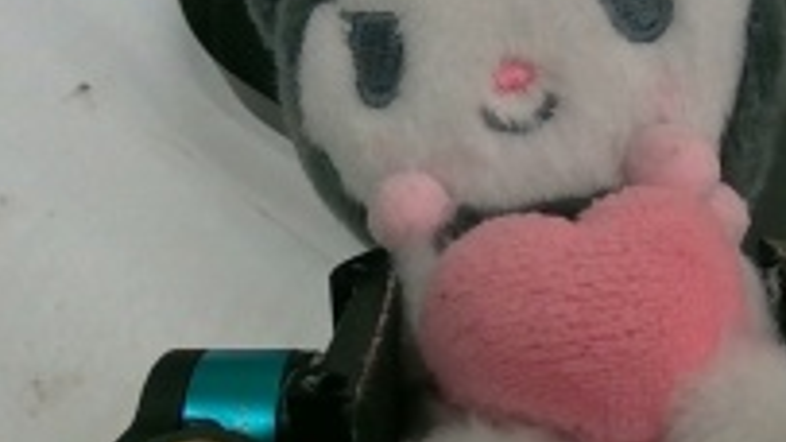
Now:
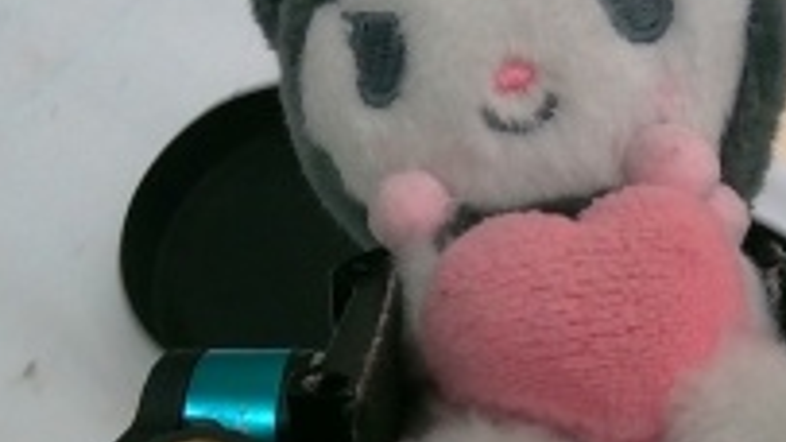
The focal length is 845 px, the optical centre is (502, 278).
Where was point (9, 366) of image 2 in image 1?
[63, 83]
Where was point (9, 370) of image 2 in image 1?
[63, 87]
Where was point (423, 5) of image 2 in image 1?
moved
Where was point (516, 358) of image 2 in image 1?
moved
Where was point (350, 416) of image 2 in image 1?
on the gripper
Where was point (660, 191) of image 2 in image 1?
moved
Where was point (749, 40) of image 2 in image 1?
on the gripper
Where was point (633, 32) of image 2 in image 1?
moved
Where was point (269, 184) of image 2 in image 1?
out of view
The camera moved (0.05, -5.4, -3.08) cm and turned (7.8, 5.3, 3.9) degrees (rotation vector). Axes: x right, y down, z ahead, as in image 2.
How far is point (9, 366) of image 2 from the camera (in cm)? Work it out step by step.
Match in image 1: (63, 83)
Lens distortion: small
With the camera's turn undone = (63, 83) rotated by (-7.8, -5.3, -3.9) degrees = (-40, 228)
Disparity in y = 228 - 366 = -138 px
Pixels from centre = 228 - 278 = -50 px
Depth = (focal length × move down - pixels from centre × move ahead) / disparity = (845 × (-5.4) - (-50) × (-3.08)) / (-138) = (-4563 - 154) / (-138) = -4717 / (-138) = 34.2 cm
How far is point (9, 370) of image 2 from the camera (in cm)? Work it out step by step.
Match in image 1: (63, 87)
Lens distortion: small
With the camera's turn undone = (63, 87) rotated by (-7.8, -5.3, -3.9) degrees = (-40, 232)
Disparity in y = 232 - 370 = -138 px
Pixels from centre = 232 - 278 = -46 px
Depth = (focal length × move down - pixels from centre × move ahead) / disparity = (845 × (-5.4) - (-46) × (-3.08)) / (-138) = (-4563 - 141.68) / (-138) = -4704.68 / (-138) = 34.1 cm
